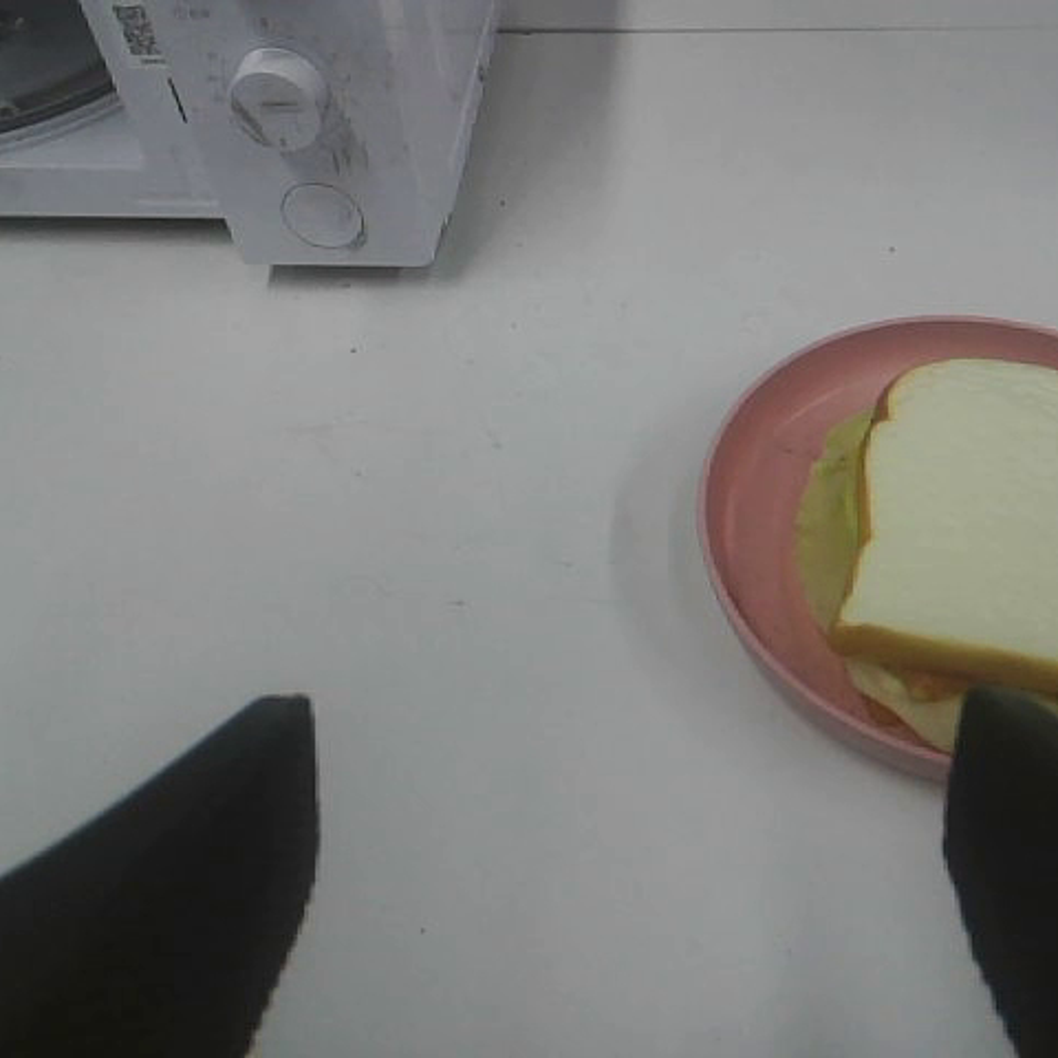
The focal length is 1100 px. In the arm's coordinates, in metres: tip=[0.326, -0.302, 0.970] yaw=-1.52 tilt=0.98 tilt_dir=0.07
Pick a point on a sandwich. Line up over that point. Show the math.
Sandwich: at (1012, 554)
Going straight down, the gripper lands: below the image
Gap right in the image: about 0.125 m
Gap up in the image: about 0.145 m
Image right, in the arm's axes = (cos(yaw), sin(yaw)) = (cos(-1.52), sin(-1.52)) = (0.051, -0.999)
Image up, in the arm's axes = (-sin(yaw), cos(yaw)) = (0.999, 0.051)
Move = gap right * image right + gap up * image up = 0.125 * (0.051, -0.999) + 0.145 * (0.999, 0.051) = (0.151, -0.117) m
Target = tip + move = (0.326, -0.302) + (0.151, -0.117) = (0.477, -0.419) m
Length of the move = sqrt(0.151^2 + (-0.117)^2) = 0.191 m
Lined up before the move (within 0.02 m)? 0.191 >= 0.02, so no
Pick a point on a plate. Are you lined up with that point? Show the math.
Plate: at (754, 519)
Going straight down, the gripper lands: below the image
Gap right in the image: about 0.048 m
Gap up in the image: about 0.193 m
Image right, in the arm's axes = (cos(yaw), sin(yaw)) = (cos(-1.52), sin(-1.52)) = (0.051, -0.999)
Image up, in the arm's axes = (-sin(yaw), cos(yaw)) = (0.999, 0.051)
Move = gap right * image right + gap up * image up = 0.048 * (0.051, -0.999) + 0.193 * (0.999, 0.051) = (0.195, -0.038) m
Target = tip + move = (0.326, -0.302) + (0.195, -0.038) = (0.521, -0.340) m
Length of the move = sqrt(0.195^2 + (-0.038)^2) = 0.199 m
Lined up (within 0.02 m)? 0.199 >= 0.02, so no
